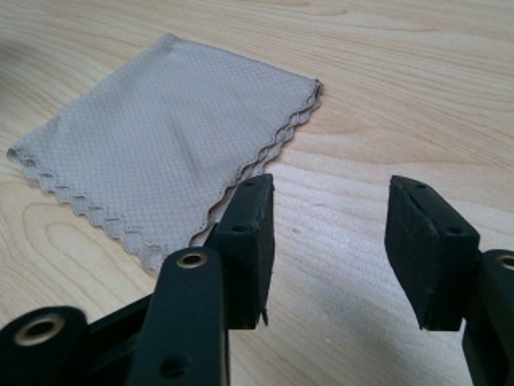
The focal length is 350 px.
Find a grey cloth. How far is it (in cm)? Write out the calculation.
Position in the image: (142, 155)
Endpoints: (81, 215), (239, 57)
Size in the image = √((239 − 81)² + (215 − 57)²) = 223 px
Actual size ≈ 13.0 cm
Distance = focal length × actual size / size in the image = 350 × 13.0 / 223 = 20.4 cm
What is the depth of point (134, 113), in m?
0.212
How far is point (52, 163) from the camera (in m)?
0.186
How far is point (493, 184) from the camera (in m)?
0.152
